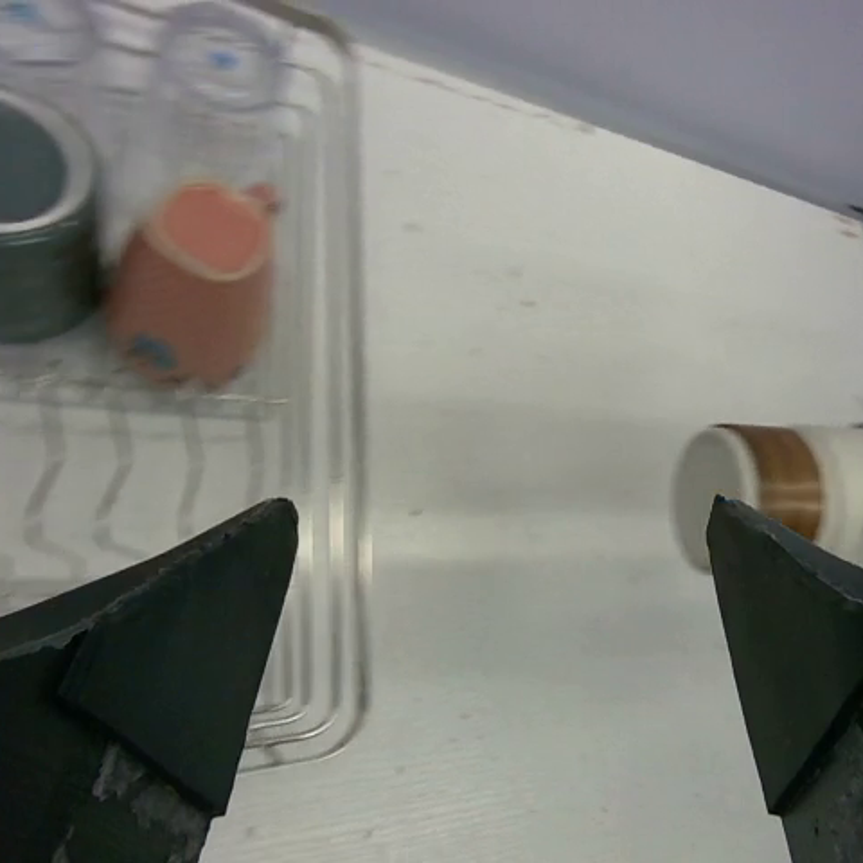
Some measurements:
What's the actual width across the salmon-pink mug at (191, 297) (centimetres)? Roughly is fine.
7 cm.

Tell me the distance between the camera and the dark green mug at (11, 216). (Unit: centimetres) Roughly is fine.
29 cm.

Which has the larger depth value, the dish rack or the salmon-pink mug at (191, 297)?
The dish rack.

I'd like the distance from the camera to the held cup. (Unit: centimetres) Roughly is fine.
28 cm.

